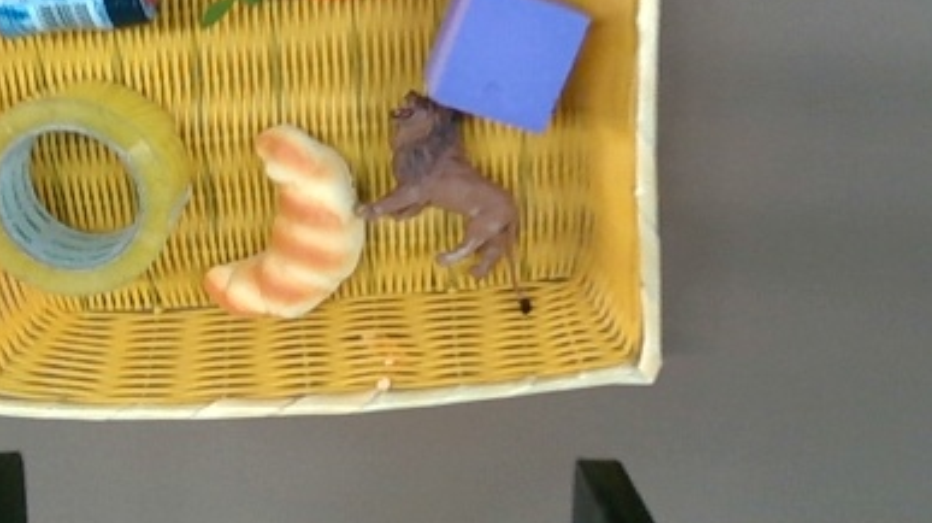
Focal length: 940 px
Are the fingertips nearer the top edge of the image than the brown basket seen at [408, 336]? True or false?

false

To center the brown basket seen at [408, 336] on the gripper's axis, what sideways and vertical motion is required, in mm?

right: 36 millimetres, then down: 95 millimetres

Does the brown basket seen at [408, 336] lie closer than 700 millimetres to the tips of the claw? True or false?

true

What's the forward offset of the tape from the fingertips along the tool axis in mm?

339 millimetres

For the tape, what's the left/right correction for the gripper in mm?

left: 150 millimetres

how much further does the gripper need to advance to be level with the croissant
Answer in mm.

347 millimetres

